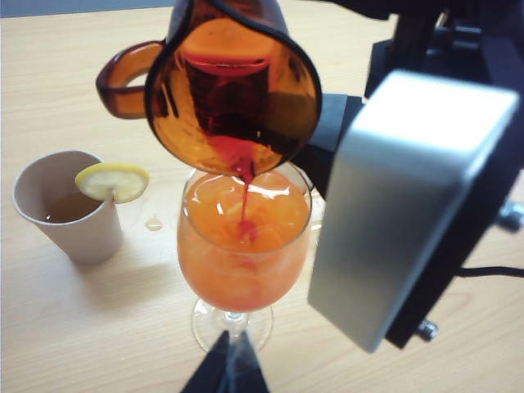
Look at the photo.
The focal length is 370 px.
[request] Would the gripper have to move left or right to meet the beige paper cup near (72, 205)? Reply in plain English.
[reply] Relative to the end effector, the beige paper cup near (72, 205) falls on the left.
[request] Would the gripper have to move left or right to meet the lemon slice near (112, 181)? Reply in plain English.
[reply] Relative to the end effector, the lemon slice near (112, 181) falls on the left.
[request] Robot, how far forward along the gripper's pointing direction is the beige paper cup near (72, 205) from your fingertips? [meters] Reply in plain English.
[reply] Ignoring sideways offset, the beige paper cup near (72, 205) is ahead of the fingertips along the gripper's pointing direction by 0.238 m.
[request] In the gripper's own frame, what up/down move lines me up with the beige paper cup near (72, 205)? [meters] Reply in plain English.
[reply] The up/down offset of the beige paper cup near (72, 205) from the tool axis, in gripper coordinates, is 0.098 m down.
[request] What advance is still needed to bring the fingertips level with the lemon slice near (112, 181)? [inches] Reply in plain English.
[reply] Moving straight along its axis, the tool tip reaches the level of the lemon slice near (112, 181) after 7.8 in.
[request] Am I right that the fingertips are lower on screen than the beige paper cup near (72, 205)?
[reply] Yes.
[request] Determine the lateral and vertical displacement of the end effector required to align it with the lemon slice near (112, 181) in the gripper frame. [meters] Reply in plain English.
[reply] The alignment correction needed for the lemon slice near (112, 181) in the gripper's frame is 0.116 m left and 0.052 m down.
